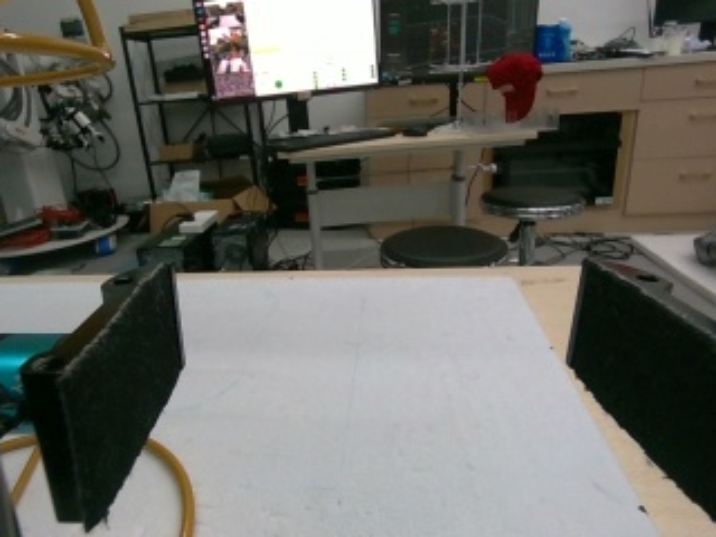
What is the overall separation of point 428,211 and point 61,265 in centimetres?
201.3

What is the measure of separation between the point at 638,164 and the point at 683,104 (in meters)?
0.320

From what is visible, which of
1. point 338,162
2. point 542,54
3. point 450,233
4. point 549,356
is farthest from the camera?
point 338,162

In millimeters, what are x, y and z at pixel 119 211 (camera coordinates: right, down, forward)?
(-1581, -378, 3110)

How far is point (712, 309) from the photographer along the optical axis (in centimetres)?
178.7

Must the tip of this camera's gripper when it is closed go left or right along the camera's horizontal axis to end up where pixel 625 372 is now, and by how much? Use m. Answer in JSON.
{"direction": "right", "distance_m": 0.047}

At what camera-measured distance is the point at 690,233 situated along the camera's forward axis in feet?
8.296

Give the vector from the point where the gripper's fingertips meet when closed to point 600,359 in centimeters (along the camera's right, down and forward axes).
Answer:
(4.6, 1.1, -1.6)

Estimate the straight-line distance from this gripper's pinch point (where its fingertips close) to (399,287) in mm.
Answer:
308

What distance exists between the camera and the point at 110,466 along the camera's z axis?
0.069m

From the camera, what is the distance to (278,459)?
0.229m

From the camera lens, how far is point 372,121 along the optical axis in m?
2.537

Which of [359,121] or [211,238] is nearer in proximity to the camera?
[211,238]

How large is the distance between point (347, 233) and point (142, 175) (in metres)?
1.570

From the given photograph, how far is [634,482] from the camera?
0.699 ft

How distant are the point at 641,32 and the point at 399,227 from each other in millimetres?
1612

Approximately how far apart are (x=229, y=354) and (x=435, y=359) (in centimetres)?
13.6

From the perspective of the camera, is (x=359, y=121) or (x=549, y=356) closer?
(x=549, y=356)

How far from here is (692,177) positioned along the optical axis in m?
2.511

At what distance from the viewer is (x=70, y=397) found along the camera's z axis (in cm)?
5.9

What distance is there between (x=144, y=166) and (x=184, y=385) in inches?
132.89

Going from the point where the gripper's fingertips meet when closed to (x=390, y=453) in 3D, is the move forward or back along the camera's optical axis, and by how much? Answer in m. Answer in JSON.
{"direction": "forward", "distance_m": 0.119}

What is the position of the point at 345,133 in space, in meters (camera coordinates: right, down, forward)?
(-0.045, -0.453, 1.629)

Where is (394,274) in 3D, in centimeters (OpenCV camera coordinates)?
(3.3, 0.5, 45.0)

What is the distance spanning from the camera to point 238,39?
165.1 cm

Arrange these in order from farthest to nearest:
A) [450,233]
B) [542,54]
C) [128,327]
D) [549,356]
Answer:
[542,54] → [450,233] → [549,356] → [128,327]

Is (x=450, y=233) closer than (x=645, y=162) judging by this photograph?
Yes
